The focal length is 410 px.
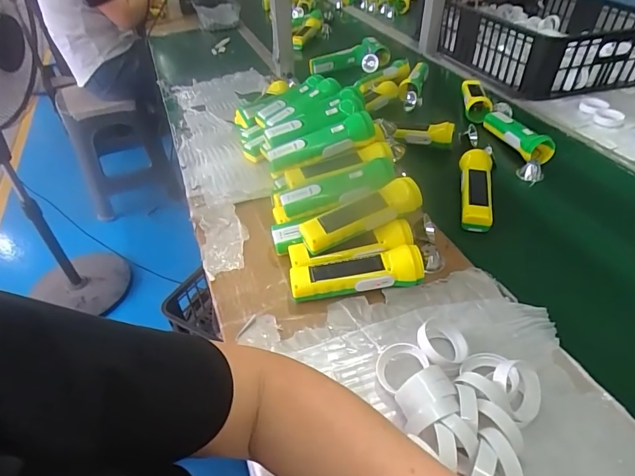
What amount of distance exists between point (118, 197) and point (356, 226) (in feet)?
5.437

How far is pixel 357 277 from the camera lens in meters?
0.497

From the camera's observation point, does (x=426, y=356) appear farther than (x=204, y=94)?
No

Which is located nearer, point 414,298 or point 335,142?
point 414,298

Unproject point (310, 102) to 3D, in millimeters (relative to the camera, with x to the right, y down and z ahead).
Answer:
(-13, -249, 756)

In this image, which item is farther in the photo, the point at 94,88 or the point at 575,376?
the point at 94,88

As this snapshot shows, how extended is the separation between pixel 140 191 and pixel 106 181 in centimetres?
19.3

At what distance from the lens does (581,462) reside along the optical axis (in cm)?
36.4

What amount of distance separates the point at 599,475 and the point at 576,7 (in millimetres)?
1325

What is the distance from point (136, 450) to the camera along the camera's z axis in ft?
0.736

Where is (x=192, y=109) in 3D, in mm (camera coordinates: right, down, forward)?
(-280, -288, 923)

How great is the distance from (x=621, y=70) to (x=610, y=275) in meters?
0.706

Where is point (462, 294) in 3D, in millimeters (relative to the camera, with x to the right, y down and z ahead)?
(181, 71, 515)

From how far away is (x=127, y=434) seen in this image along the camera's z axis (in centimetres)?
21.5

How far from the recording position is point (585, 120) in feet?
2.858

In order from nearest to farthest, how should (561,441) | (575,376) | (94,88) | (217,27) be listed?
(561,441) < (575,376) < (217,27) < (94,88)

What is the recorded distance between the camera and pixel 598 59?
934 millimetres

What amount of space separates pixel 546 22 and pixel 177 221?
5.013 feet

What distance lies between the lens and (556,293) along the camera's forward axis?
56.4cm

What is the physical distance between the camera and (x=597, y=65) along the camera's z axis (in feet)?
3.099

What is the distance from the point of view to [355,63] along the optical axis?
1131 mm

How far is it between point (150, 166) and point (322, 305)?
1591mm

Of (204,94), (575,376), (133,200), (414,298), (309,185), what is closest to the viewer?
(575,376)
